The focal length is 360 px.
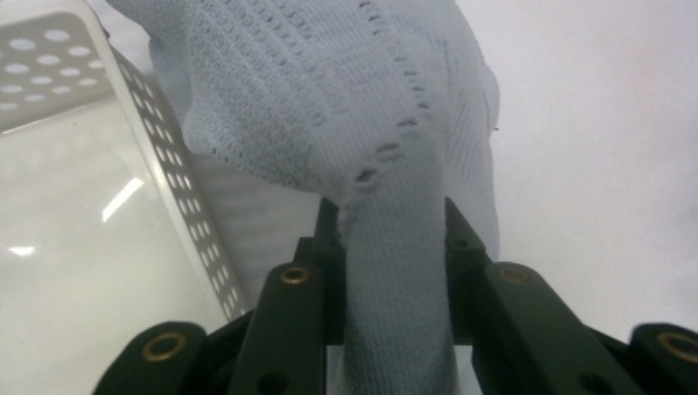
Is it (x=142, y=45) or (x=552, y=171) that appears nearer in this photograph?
(x=142, y=45)

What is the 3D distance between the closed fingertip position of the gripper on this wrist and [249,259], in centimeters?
15.9

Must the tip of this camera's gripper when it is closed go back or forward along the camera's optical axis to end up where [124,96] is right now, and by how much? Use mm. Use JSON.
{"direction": "forward", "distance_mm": 42}

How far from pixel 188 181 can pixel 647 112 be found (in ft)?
1.183

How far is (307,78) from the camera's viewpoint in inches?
3.23

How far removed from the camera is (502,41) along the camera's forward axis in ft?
0.893

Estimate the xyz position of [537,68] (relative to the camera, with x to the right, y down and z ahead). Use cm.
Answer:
(14.7, -10.1, 27.8)

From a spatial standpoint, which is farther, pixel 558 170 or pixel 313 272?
pixel 558 170

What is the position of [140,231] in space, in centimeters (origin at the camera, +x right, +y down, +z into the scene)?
(-13.9, 2.2, 23.6)

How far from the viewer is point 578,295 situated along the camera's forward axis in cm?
29.0

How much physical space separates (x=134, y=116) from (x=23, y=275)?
158 millimetres

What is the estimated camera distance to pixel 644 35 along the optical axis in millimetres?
292

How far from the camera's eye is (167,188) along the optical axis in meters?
0.160

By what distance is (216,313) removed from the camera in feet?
0.542

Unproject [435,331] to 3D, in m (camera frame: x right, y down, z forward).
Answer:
(0.018, 0.028, 0.073)

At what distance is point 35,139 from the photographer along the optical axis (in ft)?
0.736

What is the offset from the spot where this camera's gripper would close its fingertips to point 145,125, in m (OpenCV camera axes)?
(-0.102, -0.040, 0.048)

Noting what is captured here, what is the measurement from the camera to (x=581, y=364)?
5.0 centimetres

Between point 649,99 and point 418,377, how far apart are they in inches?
13.62

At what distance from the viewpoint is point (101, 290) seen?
0.766ft

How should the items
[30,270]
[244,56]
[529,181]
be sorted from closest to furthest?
[244,56], [30,270], [529,181]

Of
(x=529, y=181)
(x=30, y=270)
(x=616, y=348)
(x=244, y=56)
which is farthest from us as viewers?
(x=529, y=181)

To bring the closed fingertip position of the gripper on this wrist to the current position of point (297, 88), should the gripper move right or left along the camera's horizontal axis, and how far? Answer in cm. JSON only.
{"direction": "left", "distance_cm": 2.2}

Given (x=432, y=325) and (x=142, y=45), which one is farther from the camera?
(x=142, y=45)

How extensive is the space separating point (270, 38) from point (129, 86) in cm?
11.0

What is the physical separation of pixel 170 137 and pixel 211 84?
5.38 inches
